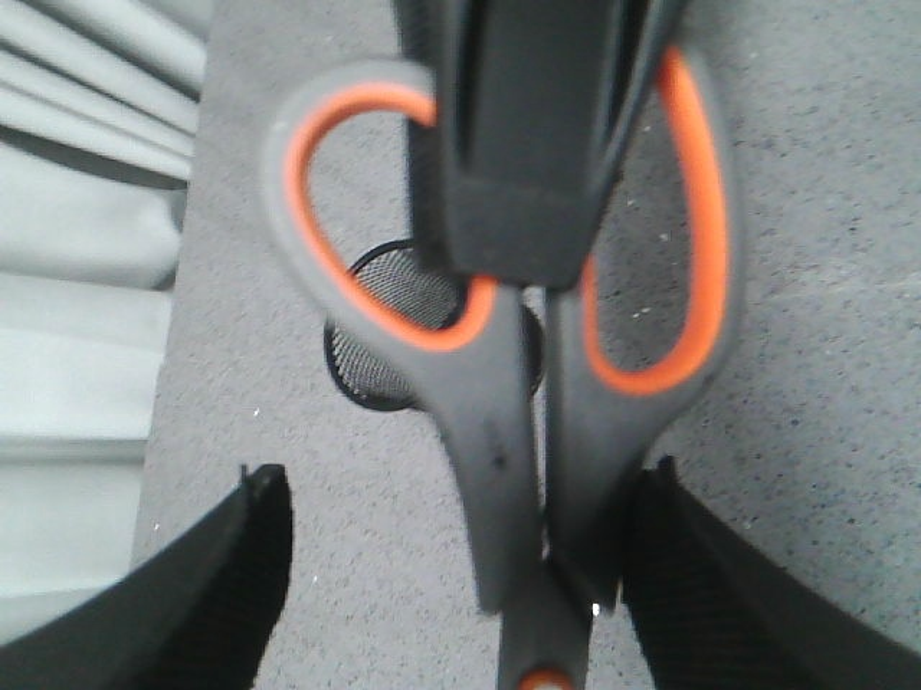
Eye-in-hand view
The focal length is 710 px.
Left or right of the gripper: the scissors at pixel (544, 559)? That's right.
